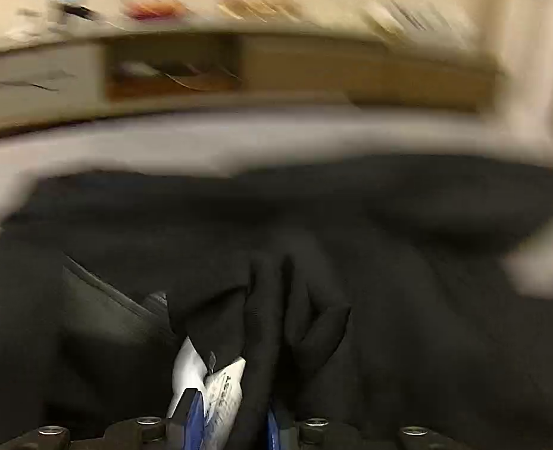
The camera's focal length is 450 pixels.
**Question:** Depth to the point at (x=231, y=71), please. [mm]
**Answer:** 1602 millimetres

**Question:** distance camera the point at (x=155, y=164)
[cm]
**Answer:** 41.2 centimetres

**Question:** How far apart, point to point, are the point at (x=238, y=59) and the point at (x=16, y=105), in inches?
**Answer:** 30.5 inches

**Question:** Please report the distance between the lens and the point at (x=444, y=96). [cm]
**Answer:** 167.2 centimetres

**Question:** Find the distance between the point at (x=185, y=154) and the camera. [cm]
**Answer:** 43.4 centimetres

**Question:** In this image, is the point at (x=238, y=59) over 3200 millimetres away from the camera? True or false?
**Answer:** false

